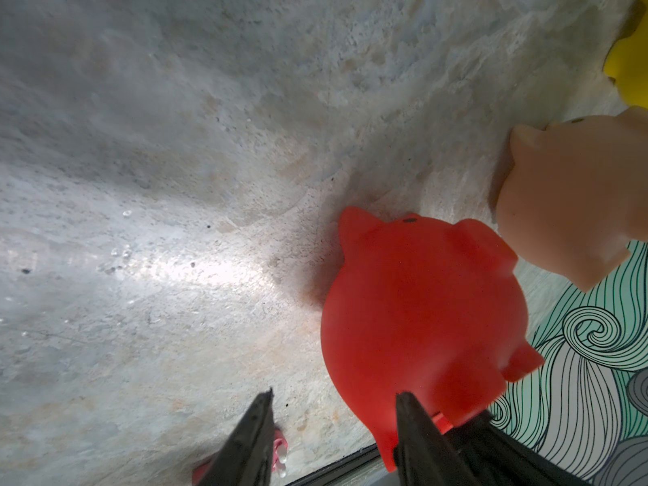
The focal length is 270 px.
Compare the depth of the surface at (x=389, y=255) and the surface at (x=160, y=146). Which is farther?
The surface at (x=389, y=255).
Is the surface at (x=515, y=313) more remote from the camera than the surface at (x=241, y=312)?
No.
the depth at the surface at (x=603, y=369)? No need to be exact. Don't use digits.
Sixty-one centimetres.
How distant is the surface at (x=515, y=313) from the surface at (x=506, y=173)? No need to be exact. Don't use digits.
Seventeen centimetres.
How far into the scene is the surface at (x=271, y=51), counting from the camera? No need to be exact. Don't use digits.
Eleven centimetres.
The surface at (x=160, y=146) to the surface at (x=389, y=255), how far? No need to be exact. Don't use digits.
Eleven centimetres.
